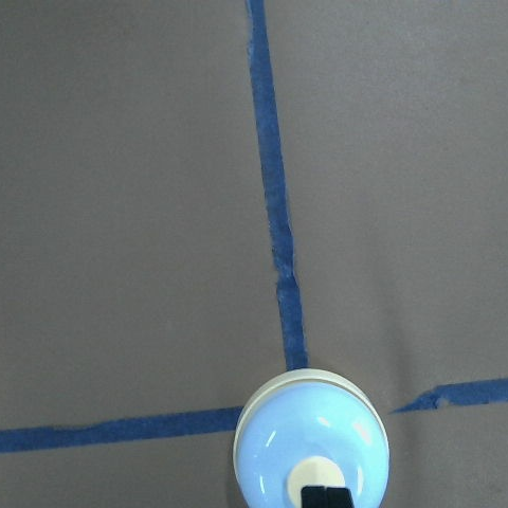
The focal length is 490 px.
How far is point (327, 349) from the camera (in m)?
0.214
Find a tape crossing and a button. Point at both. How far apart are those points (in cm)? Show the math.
Tape crossing: pixel (296, 355), depth ≈ 21.4 cm
Button: pixel (310, 470), depth ≈ 17.2 cm
Difference across the image ≈ 3.2 cm
Depth difference = 21.4 − 17.2 = 4.2 cm
Total distance = √(difference across the image² + depth difference²) = √(3.2² + 4.2²) = 5.3 cm
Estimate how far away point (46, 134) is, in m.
0.220
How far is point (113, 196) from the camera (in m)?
0.219
